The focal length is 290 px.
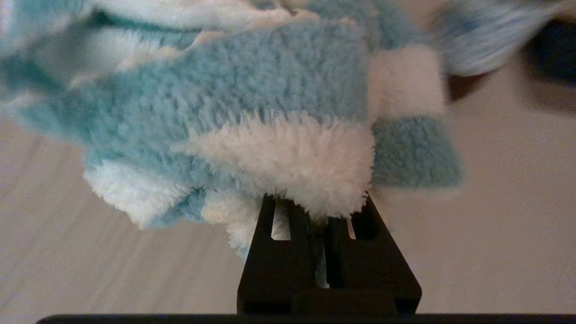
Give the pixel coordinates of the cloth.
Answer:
[252, 113]

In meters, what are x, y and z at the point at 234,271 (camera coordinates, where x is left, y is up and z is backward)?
(0.034, -0.066, -0.178)

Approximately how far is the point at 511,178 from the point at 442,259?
0.309 feet

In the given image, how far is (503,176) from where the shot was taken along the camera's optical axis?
0.224 m

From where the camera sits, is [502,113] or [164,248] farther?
[502,113]

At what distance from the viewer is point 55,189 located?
189 mm

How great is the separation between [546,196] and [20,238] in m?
0.362

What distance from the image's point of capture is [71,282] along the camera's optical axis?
0.539 ft

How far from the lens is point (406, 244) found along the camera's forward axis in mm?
195

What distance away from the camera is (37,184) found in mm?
189

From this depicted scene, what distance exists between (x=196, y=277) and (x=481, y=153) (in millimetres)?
233

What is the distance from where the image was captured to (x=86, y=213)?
0.183 meters

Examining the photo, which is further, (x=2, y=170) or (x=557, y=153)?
(x=557, y=153)

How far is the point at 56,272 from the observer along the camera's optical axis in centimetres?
16.6

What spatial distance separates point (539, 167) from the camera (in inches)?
9.04

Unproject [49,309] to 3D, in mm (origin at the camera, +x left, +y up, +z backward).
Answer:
(132, -80, -158)

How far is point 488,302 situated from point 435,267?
3.6cm
